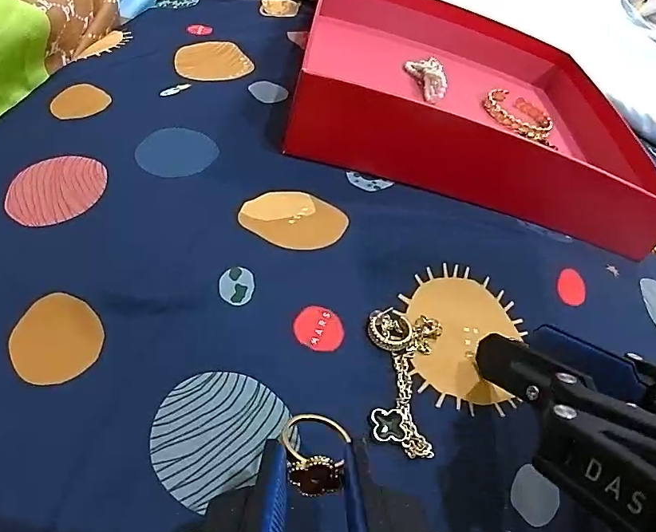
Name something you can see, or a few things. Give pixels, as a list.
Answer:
- gold ring (314, 466)

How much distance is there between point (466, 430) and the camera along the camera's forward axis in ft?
0.559

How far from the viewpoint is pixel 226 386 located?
157mm

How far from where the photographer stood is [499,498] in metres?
0.154

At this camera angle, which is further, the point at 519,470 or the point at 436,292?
the point at 436,292

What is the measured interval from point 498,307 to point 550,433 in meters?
0.107

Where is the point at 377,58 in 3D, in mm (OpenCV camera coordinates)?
(40, -165, 364)

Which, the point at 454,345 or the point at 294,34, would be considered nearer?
the point at 454,345

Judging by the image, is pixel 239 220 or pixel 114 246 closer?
pixel 114 246

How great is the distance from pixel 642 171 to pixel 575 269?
4.58 inches

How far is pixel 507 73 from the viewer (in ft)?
1.407

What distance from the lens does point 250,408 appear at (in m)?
0.154

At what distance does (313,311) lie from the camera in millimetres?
187

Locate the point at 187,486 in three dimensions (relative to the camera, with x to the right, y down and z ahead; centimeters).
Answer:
(-4.2, 6.5, 13.1)

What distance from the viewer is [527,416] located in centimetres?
18.1

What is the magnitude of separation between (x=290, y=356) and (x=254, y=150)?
0.391ft

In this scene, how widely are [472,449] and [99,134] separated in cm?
22.7

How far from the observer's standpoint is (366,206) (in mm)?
236
